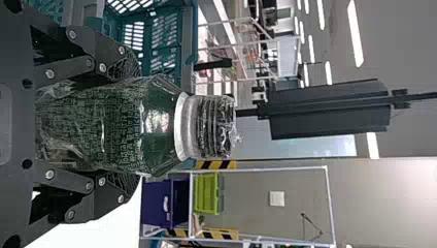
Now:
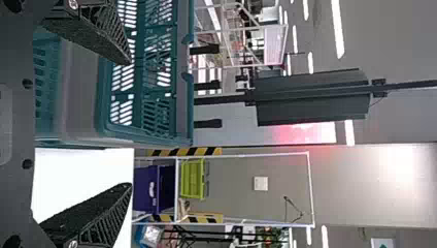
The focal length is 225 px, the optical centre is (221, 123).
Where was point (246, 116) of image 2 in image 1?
[260, 130]
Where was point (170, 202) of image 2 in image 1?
[184, 216]
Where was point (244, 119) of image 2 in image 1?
[258, 133]
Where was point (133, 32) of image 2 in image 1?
[140, 54]
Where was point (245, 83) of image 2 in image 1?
[262, 94]
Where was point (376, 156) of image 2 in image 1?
[401, 171]
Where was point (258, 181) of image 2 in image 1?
[274, 196]
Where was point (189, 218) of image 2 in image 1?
[203, 233]
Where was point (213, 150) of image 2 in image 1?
[228, 163]
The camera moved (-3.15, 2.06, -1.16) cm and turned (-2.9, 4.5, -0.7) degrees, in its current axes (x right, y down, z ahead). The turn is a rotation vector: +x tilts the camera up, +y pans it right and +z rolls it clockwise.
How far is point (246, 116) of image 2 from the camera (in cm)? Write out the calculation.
Same point in image 1: (260, 130)
Lens distortion: small
With the camera's turn undone = (260, 130) rotated by (2.9, -4.5, 0.7) degrees = (242, 119)
Parallax in x = 242 - 246 = -4 px, too small to triangulate
Depth by eye ~ 224.8 cm
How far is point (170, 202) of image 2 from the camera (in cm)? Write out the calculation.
Same point in image 1: (184, 216)
Lens distortion: small
With the camera's turn undone = (184, 216) rotated by (2.9, -4.5, 0.7) degrees = (165, 204)
Parallax in x = 165 - 170 = -5 px, too small to triangulate
Depth by eye ~ 199.4 cm
